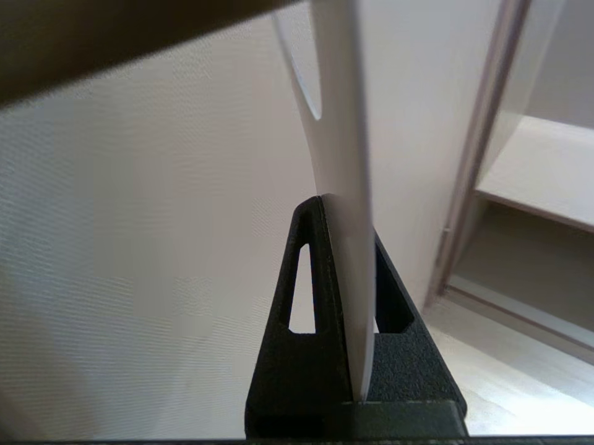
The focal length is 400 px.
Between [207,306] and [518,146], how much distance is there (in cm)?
111.8

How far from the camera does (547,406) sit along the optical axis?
953mm

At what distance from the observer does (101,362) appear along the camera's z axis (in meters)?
0.177

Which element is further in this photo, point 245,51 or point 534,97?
point 534,97

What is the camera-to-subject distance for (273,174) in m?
0.249

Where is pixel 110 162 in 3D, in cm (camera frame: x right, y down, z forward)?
(-7.0, -2.3, 15.0)

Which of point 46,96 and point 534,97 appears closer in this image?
point 46,96

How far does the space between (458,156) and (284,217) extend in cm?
69.8

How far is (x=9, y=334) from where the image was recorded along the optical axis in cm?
14.0

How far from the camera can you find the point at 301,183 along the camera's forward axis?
283 millimetres

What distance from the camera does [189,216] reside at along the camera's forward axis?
19.6cm

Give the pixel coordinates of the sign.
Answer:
[344,185]

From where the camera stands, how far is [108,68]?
0.462 ft

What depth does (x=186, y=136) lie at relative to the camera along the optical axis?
7.07 inches

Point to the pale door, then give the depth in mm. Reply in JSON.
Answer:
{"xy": [112, 247], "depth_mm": 162}

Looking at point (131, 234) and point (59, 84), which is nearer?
point (59, 84)

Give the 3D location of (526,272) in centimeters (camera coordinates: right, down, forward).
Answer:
(65.9, 14.5, 116.2)

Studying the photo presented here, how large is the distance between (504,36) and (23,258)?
0.847 m

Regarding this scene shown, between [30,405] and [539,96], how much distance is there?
133.5 cm
